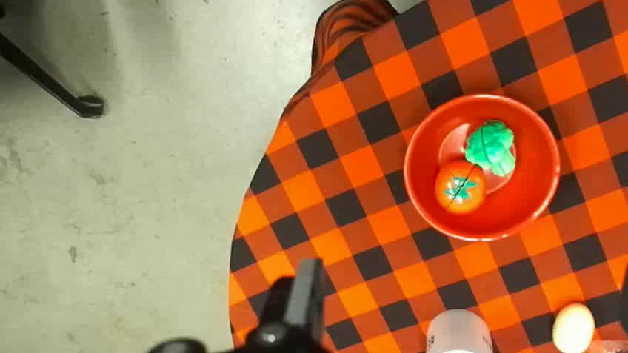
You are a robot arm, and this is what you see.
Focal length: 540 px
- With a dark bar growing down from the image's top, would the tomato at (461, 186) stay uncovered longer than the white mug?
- no
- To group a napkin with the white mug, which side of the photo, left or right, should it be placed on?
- right
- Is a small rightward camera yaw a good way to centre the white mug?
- yes
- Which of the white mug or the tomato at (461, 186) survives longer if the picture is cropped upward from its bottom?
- the tomato
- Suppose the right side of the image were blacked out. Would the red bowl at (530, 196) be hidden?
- yes
